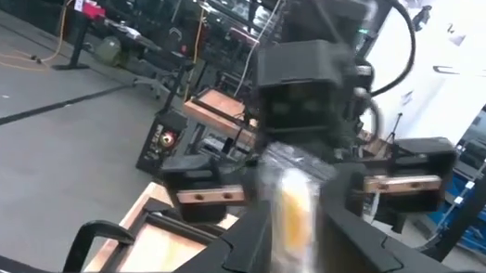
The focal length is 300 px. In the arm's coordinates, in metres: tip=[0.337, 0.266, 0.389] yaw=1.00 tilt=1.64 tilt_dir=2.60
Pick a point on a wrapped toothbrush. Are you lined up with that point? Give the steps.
Wrapped toothbrush: at (295, 222)
Where the gripper would land if lowered straight down: (296, 211)
Gap right in the image ≈ 0.000 m
Gap up in the image ≈ -0.004 m
Image right, in the arm's axes = (cos(yaw), sin(yaw)) = (cos(1.00), sin(1.00)) = (0.540, 0.841)
Image up, in the arm's axes = (-sin(yaw), cos(yaw)) = (-0.841, 0.540)
Move = gap right × image right + gap up × image up = 0.000 × (0.540, 0.841) + (-0.004) × (-0.841, 0.540) = (0.003, -0.002) m
Target = tip + move = (0.337, 0.266) + (0.003, -0.002) = (0.340, 0.264) m
Length of the move = √(0.003² + (-0.002)²) = 0.004 m
Lined up (within 0.02 m)? 0.004 < 0.02, so yes
